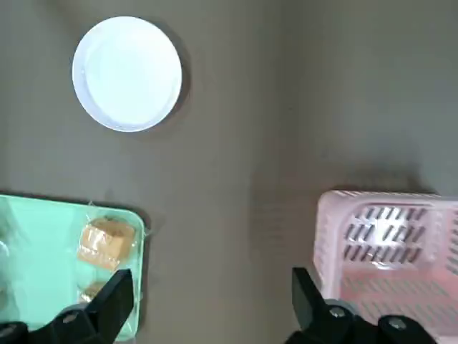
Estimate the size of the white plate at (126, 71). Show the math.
Actual size ~ 18.4 cm
Opposite edges: (127, 16), (127, 131)
Apparent size = 131 - 16 = 115 px
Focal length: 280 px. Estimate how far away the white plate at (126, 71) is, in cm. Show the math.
Depth = focal length * actual size / apparent size = 280 * 18.4 / 115 = 44.8 cm
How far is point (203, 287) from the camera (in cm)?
53.1
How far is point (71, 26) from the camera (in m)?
0.465
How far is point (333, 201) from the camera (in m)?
0.403
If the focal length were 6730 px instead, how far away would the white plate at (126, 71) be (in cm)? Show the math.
Depth = focal length * actual size / apparent size = 6730 * 18.4 / 115 = 1076.8 cm
